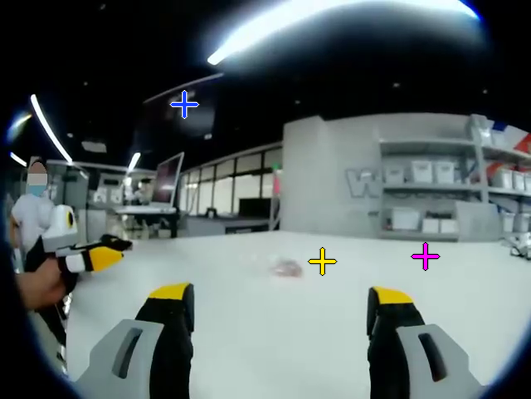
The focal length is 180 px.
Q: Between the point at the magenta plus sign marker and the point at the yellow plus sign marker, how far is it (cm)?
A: 43.8
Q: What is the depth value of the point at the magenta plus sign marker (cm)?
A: 48.6
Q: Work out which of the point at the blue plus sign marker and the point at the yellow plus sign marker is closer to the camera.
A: point at the yellow plus sign marker
